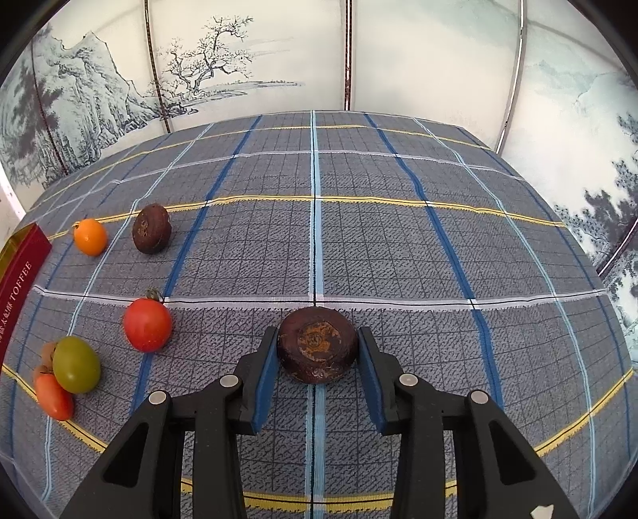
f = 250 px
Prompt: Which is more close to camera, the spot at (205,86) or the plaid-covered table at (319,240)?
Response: the plaid-covered table at (319,240)

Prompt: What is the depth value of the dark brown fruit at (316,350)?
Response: 10.3 centimetres

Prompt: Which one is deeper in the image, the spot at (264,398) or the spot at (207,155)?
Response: the spot at (207,155)

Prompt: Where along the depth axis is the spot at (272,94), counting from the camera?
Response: 47.2 centimetres

